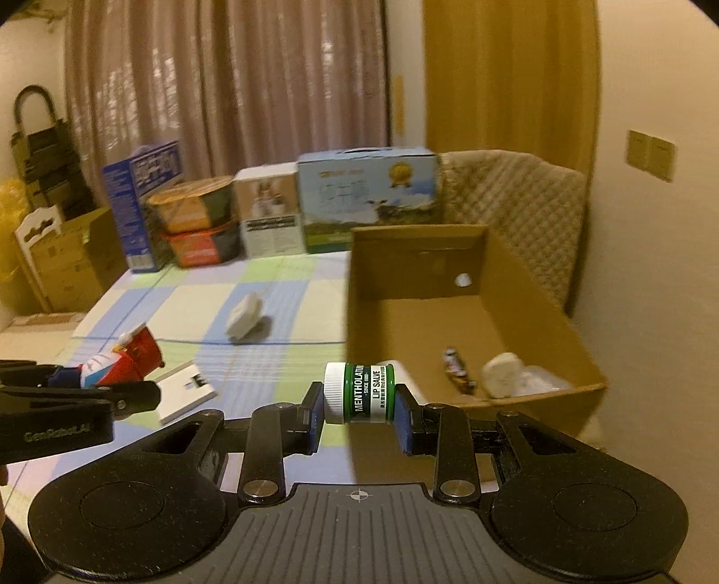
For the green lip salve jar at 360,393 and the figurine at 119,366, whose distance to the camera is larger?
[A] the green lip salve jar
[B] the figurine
B

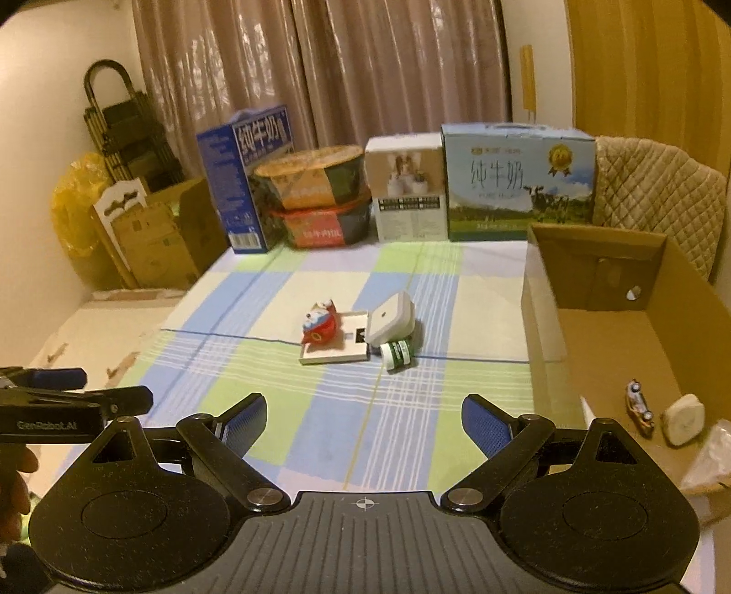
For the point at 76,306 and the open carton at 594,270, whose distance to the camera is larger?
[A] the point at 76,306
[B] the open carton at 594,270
A

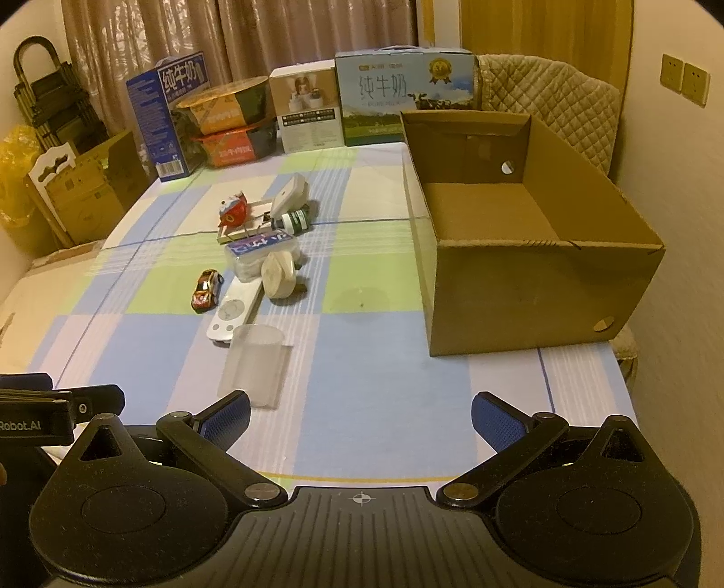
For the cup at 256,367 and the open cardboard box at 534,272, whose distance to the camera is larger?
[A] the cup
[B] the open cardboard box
A

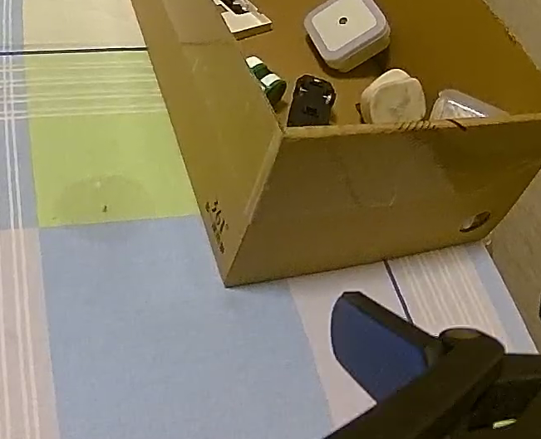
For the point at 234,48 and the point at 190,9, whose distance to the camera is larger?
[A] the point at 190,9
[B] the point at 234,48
A

